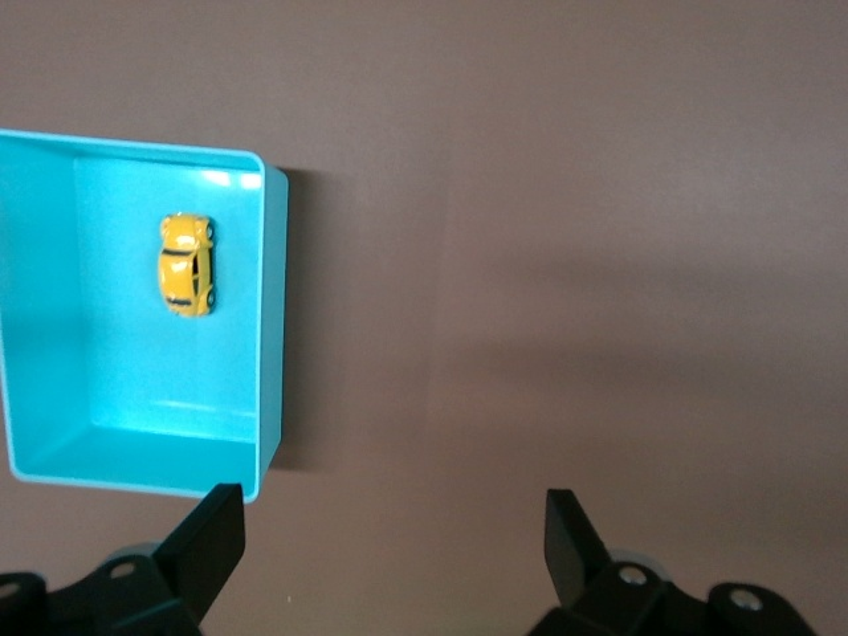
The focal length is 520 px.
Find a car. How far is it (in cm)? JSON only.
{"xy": [187, 285], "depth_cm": 50.9}
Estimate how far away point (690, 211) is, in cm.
51.8
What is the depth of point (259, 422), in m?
0.476
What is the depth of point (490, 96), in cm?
50.0
